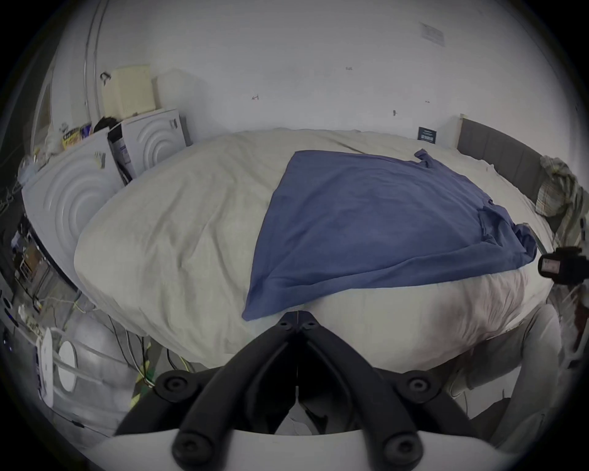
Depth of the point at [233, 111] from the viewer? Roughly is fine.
40 in

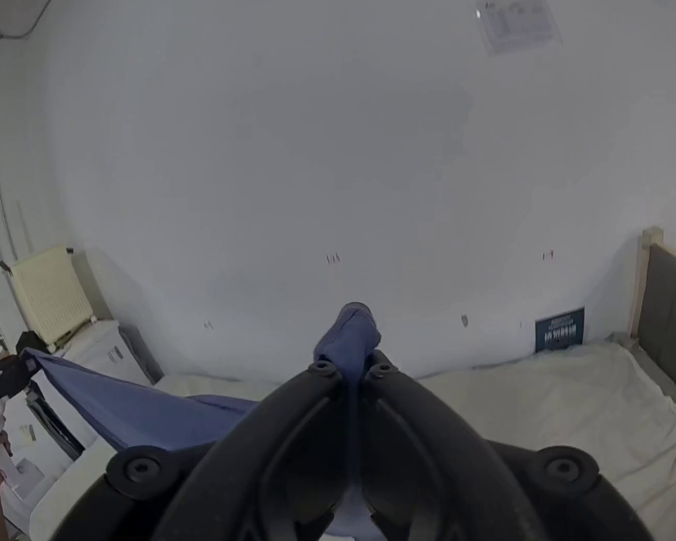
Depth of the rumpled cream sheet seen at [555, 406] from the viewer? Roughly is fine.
23 in

